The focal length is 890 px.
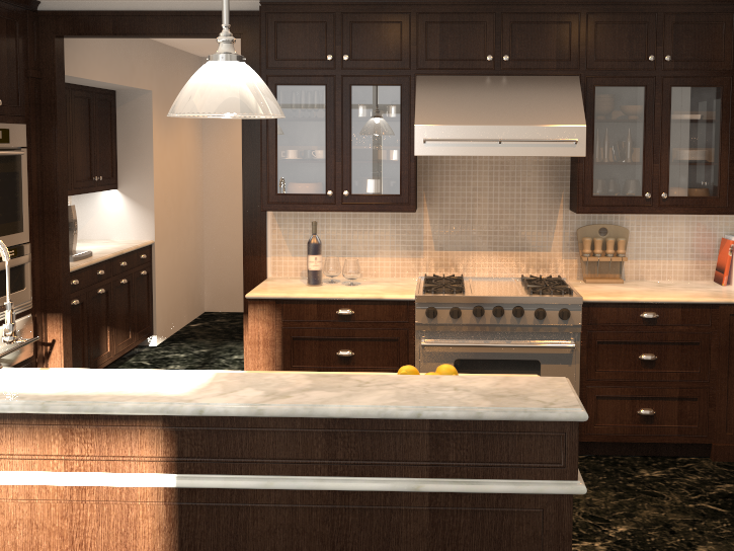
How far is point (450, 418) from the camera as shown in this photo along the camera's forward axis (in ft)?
7.28

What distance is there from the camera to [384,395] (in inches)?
91.6

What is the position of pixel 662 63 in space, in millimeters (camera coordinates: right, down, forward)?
(1677, -1202, 4925)

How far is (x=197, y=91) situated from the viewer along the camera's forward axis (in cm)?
233

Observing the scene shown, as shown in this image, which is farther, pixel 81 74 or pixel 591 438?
pixel 81 74

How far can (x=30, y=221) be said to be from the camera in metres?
5.51

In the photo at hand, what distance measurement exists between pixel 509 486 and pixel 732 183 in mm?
3428

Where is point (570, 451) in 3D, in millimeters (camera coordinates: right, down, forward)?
(503, 433, 2219)

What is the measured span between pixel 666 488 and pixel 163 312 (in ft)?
15.8

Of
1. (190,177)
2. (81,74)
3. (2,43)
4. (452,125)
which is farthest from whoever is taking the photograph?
(190,177)

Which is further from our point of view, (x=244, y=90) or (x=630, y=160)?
(x=630, y=160)

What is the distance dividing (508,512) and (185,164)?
22.3 feet

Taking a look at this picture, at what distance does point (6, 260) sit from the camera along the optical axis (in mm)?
2914

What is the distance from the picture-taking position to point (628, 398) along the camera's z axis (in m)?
4.93

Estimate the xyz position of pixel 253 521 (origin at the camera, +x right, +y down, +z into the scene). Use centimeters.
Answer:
(-28, 62, 232)

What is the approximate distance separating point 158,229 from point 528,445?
601cm

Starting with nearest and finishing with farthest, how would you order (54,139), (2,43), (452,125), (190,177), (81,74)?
(452,125) < (2,43) < (54,139) < (81,74) < (190,177)

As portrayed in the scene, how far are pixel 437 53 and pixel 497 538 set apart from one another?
3.37 m

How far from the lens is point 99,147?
7238 mm

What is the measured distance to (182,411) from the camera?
2269mm

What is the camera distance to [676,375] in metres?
4.88

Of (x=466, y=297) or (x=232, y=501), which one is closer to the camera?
(x=232, y=501)

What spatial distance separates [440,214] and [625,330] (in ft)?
4.33
